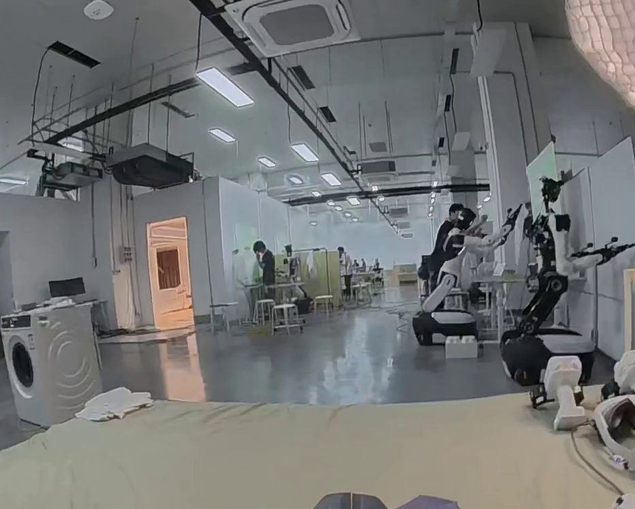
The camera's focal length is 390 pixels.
[request] Find the depth of point (116, 278). (in m) Tell me briefly.
[reply] That's 7.17m.
[request] I'm trying to figure out how much farther back point (150, 206) is than point (37, 492). Any idea? (in m) Tell me briefly.
[reply] by 7.06m
[request] Need the closer of point (257, 374) and point (114, 138) to the camera. Tell me briefly.
[reply] I'd say point (257, 374).
